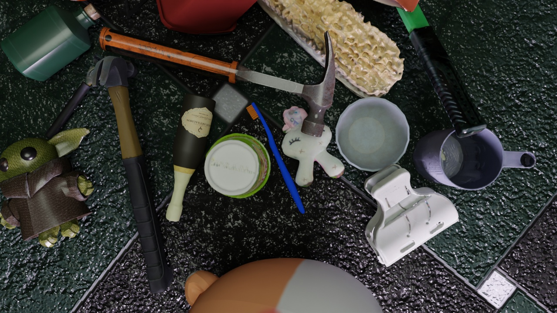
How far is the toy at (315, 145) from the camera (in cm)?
58.6
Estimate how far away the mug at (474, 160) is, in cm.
55.7
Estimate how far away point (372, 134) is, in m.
0.57
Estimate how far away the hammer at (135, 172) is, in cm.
55.6
